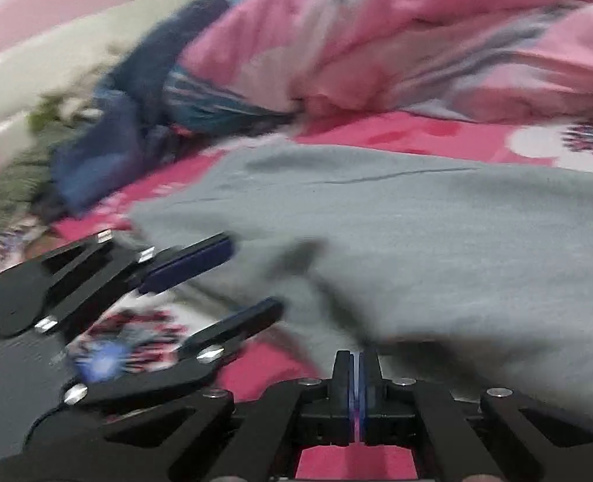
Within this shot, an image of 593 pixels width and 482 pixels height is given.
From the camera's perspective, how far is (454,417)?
0.070 metres

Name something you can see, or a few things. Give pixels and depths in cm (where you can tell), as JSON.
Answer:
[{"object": "bunched pink quilt", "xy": [477, 20], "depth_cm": 48.4}, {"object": "grey garment", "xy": [477, 237]}]

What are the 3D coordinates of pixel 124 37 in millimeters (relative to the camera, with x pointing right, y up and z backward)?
(-526, 599, -1124)

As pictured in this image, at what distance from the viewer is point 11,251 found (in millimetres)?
654

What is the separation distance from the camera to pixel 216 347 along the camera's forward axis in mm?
184

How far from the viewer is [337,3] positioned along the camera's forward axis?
1.757ft

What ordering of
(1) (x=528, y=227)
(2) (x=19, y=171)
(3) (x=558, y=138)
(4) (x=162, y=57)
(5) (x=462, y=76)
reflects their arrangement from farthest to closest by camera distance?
(2) (x=19, y=171) → (4) (x=162, y=57) → (5) (x=462, y=76) → (3) (x=558, y=138) → (1) (x=528, y=227)

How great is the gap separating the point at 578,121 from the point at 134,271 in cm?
48.7

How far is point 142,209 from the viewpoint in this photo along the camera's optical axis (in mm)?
415

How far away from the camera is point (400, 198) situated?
0.326 metres

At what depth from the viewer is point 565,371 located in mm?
129

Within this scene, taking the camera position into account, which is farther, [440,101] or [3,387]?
[440,101]

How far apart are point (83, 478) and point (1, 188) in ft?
3.341

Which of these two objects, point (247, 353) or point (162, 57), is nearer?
point (247, 353)

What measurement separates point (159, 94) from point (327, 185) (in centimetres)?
46.3

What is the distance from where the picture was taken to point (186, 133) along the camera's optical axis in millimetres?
806

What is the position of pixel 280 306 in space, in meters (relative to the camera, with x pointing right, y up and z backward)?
(-0.008, -0.032, -0.209)

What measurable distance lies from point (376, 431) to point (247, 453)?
0.033 meters
